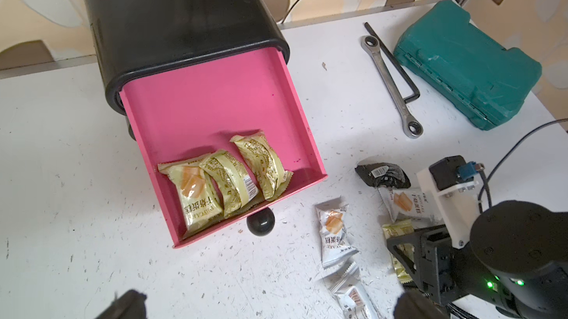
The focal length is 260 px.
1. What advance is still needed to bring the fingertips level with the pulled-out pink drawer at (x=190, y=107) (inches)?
8.8 inches.
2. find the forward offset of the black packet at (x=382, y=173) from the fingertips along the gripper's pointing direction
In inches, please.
11.1 inches.
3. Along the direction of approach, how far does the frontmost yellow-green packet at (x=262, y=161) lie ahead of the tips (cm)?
19.1 centimetres.
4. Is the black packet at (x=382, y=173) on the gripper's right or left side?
Right.
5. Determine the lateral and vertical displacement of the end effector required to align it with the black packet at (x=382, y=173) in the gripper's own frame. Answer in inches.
6.5 inches to the right and 4.6 inches down.
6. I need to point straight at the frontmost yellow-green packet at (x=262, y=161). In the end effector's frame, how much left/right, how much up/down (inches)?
0.4 inches to the left and 1.9 inches down.
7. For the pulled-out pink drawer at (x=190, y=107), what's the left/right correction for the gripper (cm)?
9.4 centimetres to the left.
